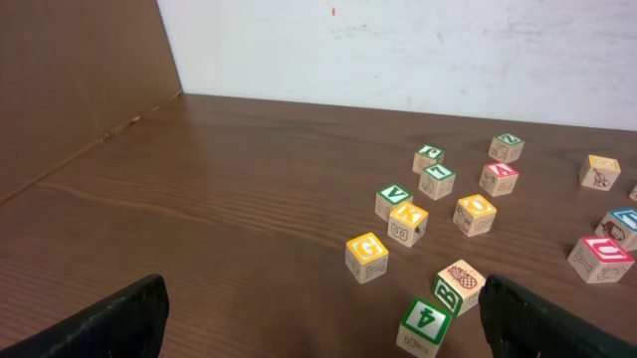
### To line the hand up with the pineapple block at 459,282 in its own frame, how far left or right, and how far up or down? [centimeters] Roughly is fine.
right 12 centimeters, down 12 centimeters

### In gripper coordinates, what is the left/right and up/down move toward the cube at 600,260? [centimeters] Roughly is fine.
right 25 centimeters, down 11 centimeters

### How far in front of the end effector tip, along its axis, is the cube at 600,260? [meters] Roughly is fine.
0.15 meters

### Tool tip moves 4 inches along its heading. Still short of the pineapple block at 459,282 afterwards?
yes

